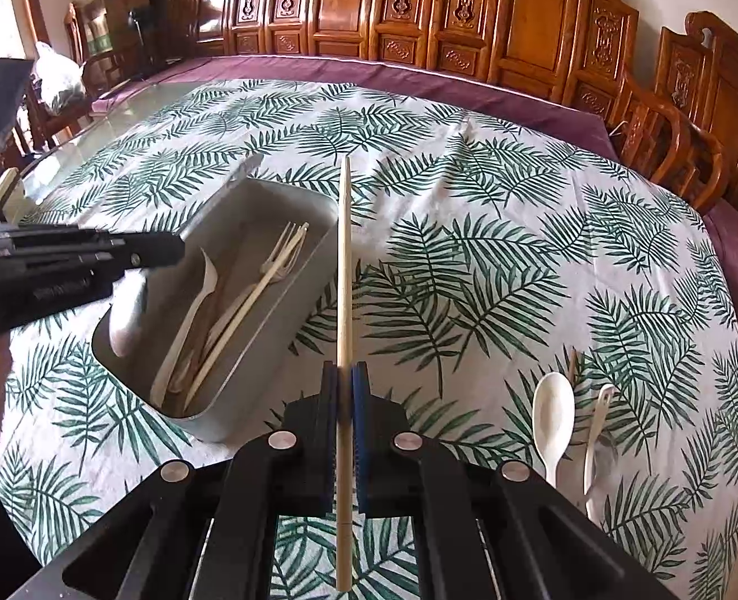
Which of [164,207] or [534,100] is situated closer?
[164,207]

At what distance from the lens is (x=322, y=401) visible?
0.322 feet

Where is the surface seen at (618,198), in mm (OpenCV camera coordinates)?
(371, -143, 393)

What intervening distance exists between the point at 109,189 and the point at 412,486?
0.532m

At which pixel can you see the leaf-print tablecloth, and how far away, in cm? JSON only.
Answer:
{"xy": [486, 246], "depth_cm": 32.1}

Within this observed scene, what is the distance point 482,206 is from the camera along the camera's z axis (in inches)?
13.98

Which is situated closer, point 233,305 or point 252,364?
point 252,364

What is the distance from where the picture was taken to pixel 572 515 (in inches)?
2.04

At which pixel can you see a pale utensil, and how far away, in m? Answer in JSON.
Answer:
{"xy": [597, 431], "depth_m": 0.210}

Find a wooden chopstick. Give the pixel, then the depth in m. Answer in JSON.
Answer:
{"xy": [344, 258], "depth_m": 0.150}

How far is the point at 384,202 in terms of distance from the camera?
354 millimetres

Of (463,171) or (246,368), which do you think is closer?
(246,368)

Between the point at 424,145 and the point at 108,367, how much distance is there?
0.439 metres

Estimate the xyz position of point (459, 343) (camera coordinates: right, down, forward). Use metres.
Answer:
(0.070, 0.034, 0.258)

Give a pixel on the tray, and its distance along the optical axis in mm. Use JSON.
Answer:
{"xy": [312, 269], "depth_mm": 244}

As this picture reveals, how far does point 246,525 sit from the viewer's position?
5.2cm

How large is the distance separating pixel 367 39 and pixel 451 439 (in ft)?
4.270

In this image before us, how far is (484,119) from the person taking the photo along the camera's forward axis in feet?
1.618

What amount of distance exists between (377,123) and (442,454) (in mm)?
494

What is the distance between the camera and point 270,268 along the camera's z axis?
0.952 feet

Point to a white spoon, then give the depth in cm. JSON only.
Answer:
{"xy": [553, 414], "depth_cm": 20.9}

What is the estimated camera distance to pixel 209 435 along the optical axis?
191mm
